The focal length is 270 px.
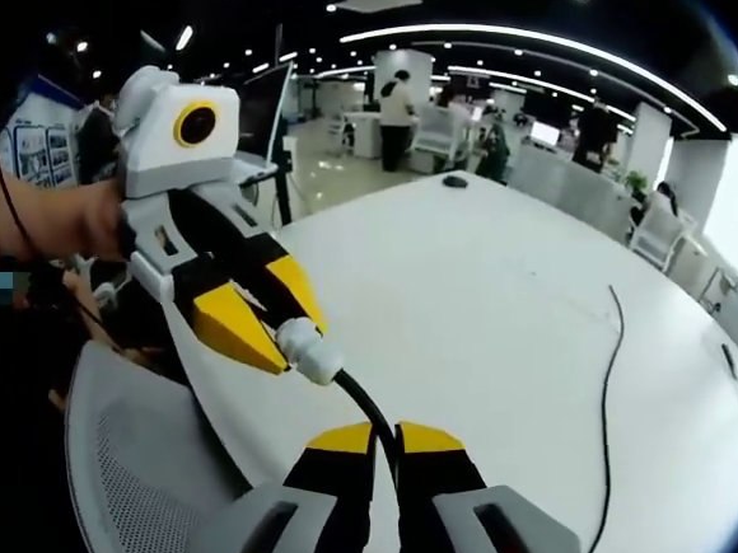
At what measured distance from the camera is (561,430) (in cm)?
23.4

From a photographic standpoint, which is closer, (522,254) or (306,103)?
(522,254)

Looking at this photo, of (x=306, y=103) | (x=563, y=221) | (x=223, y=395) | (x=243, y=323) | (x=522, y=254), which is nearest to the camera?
(x=243, y=323)

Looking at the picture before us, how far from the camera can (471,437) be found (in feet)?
0.81

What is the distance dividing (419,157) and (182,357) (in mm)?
3578

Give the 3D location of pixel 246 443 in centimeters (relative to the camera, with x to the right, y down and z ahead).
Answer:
(-13.8, 18.2, 23.4)

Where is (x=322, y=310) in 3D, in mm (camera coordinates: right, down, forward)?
(-71, 52, 405)

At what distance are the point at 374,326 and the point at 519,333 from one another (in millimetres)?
229

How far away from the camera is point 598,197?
29.71 inches

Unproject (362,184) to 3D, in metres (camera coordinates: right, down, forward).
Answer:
(-0.086, -1.094, 3.089)

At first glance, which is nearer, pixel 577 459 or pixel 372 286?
pixel 577 459

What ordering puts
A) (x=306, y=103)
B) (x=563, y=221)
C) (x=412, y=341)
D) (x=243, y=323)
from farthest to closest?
(x=306, y=103), (x=563, y=221), (x=412, y=341), (x=243, y=323)

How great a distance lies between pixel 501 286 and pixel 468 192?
530mm

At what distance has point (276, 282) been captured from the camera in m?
0.13

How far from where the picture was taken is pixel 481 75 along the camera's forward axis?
98.26 inches

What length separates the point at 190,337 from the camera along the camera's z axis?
1.136 feet

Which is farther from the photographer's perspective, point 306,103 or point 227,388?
point 306,103

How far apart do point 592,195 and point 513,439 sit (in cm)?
104.5

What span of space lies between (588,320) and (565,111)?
10.764ft

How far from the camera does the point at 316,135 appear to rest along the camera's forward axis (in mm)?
4570

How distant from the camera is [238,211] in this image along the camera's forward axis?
0.477 ft

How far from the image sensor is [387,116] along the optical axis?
3020 millimetres

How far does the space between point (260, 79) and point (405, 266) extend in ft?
1.94
